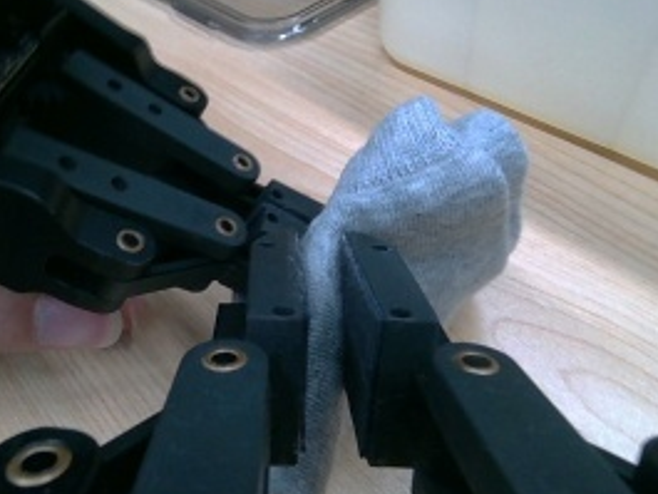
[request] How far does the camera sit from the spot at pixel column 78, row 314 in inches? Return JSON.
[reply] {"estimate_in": 4.3}
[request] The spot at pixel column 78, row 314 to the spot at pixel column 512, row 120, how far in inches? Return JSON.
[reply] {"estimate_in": 6.7}
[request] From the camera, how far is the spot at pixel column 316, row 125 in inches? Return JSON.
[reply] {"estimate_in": 8.5}
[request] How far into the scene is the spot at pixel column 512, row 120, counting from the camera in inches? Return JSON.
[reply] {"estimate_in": 8.3}
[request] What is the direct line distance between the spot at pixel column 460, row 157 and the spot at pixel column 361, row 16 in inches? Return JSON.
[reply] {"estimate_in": 8.2}
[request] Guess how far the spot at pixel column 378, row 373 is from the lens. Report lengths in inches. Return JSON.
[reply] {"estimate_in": 2.8}
